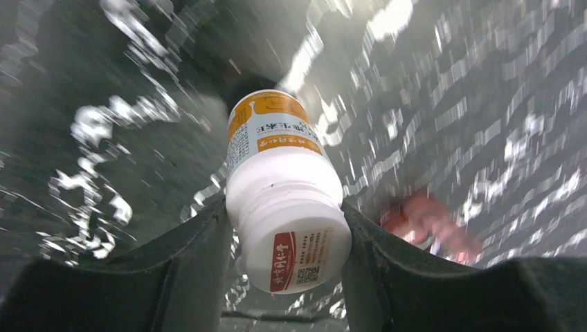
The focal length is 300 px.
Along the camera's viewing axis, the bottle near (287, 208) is 95 mm out.
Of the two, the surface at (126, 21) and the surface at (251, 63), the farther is the surface at (251, 63).
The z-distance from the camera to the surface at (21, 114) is 172 mm.
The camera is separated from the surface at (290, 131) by 131 mm.
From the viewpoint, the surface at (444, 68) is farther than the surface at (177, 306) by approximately 132 mm.
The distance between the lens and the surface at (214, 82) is 182 mm.
